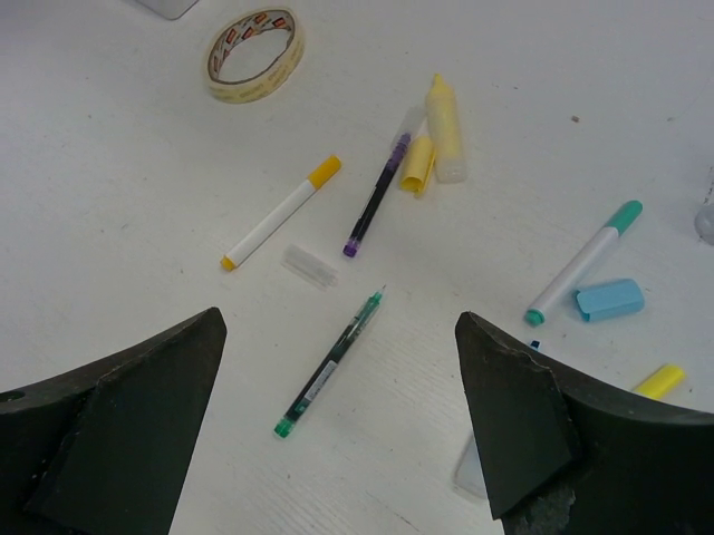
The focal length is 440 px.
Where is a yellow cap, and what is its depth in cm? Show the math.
Position in the image: (330, 166)
Opposite edges: (312, 183), (338, 158)
Size in the image = √((338 − 312)² + (183 − 158)²) = 36 px
True size ≈ 2.9 cm
Depth = focal length × true size ÷ size in the image = 440 × 2.9 ÷ 36 = 35.4 cm
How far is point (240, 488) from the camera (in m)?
0.28
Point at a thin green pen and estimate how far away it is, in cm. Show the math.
Position in the image: (283, 428)
Opposite edges: (278, 436), (385, 286)
Size in the image = √((385 − 278)² + (436 − 286)²) = 184 px
True size ≈ 12.4 cm
Depth = focal length × true size ÷ size in the image = 440 × 12.4 ÷ 184 = 29.7 cm
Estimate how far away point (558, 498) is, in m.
0.08
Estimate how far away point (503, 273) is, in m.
0.31
